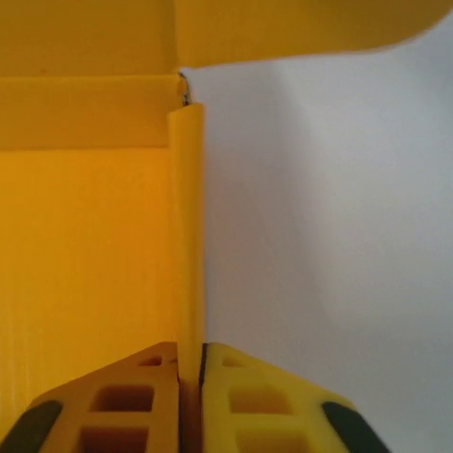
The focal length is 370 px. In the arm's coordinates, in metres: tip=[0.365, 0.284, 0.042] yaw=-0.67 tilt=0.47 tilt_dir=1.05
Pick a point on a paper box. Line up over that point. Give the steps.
Paper box: pixel (29, 245)
Where the gripper would land: (200, 341)
Error right in the picture ≈ -0.055 m
Error up in the picture ≈ 0.029 m
Picture right, in the arm's axes = (cos(yaw), sin(yaw)) = (cos(-0.67), sin(-0.67)) = (0.784, -0.621)
Picture up, in the arm's axes = (-sin(yaw), cos(yaw)) = (0.621, 0.784)
Move = error right × picture right + error up × picture up = -0.055 × (0.784, -0.621) + 0.029 × (0.621, 0.784) = (-0.025, 0.057) m
Goal = tip + move = (0.365, 0.284) + (-0.025, 0.057) = (0.340, 0.341) m
Length of the move = √((-0.025)² + 0.057²) = 0.062 m
Lined up before the move (within 0.02 m)? 0.062 ≥ 0.02, so no
